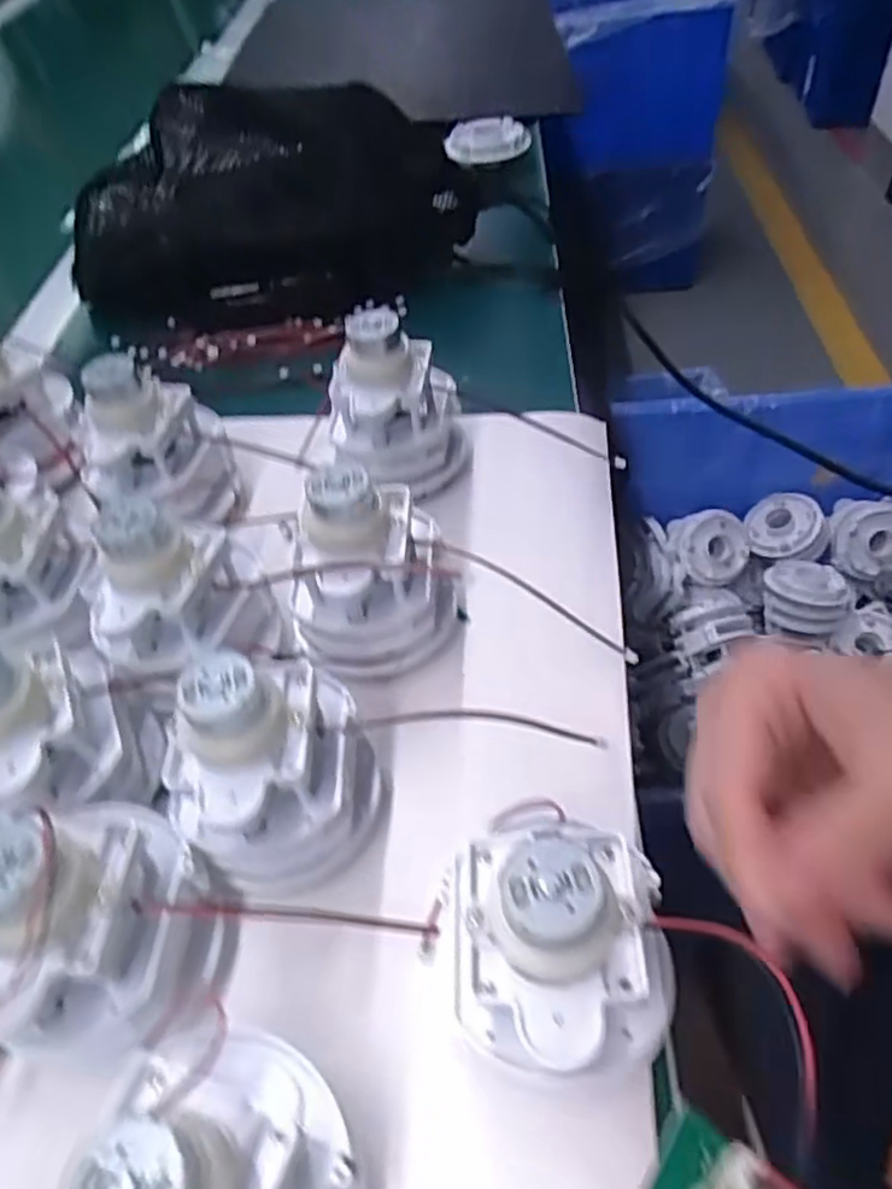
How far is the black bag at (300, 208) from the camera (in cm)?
51.2
